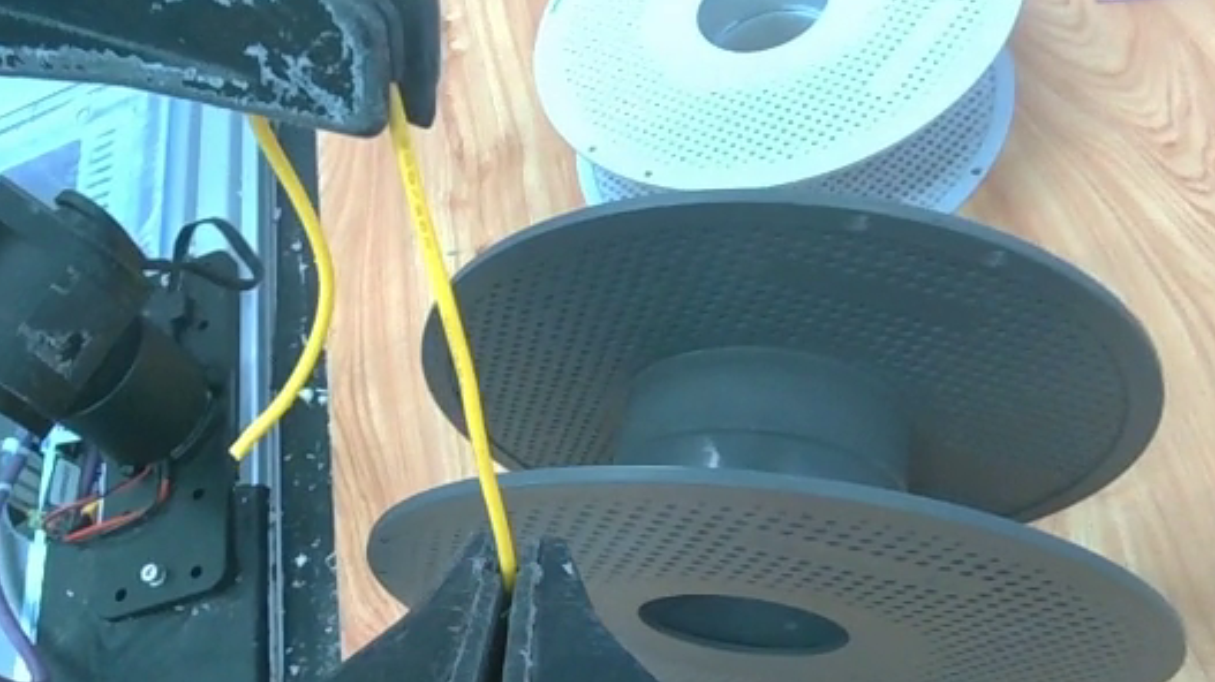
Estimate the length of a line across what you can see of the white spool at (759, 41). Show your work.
Actual span ≈ 19.0 cm
Edge pixels: (538, 41), (1004, 41)
Span in the image = 1004 - 538 = 466 px
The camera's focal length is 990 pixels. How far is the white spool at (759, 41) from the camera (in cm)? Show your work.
Depth = focal length * actual span / span in the image = 990 * 19.0 / 466 = 40.4 cm
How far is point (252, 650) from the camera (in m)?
0.423
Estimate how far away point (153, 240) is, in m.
0.571
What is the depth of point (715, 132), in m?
0.382
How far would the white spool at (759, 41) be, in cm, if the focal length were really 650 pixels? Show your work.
Depth = focal length * actual span / span in the image = 650 * 19.0 / 466 = 26.5 cm
